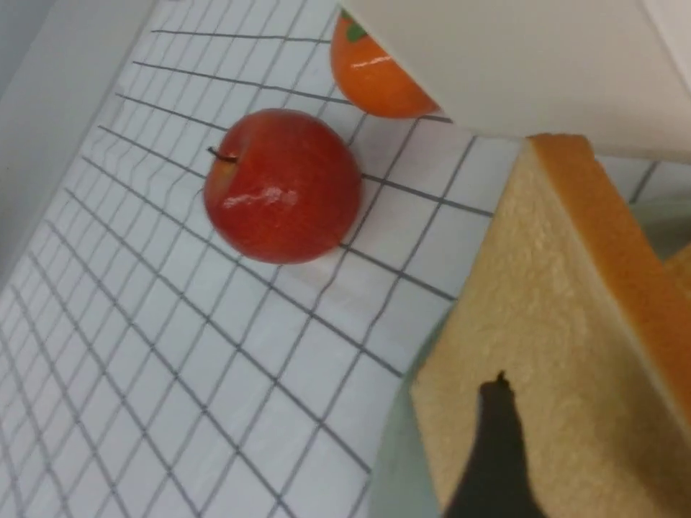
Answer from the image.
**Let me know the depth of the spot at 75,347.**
54.0 cm

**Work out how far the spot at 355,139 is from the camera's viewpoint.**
35.8 cm

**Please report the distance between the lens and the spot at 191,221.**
46.8 cm

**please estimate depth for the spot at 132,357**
46.2 cm

